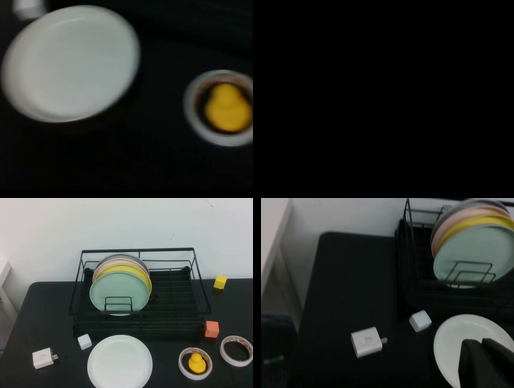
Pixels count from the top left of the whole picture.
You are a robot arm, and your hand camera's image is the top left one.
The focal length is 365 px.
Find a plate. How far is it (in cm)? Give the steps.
Location: (71, 61)
Edge pixels: (9, 102), (133, 30)
Span in pixels = √((133 − 9)² + (102 − 30)²) = 143 px
True span ≈ 19.8 cm
Depth = focal length × true span ÷ span in pixels = 365 × 19.8 ÷ 143 = 50.5 cm
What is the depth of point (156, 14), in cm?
53.5
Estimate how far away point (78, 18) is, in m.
0.560
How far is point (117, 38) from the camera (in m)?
0.536
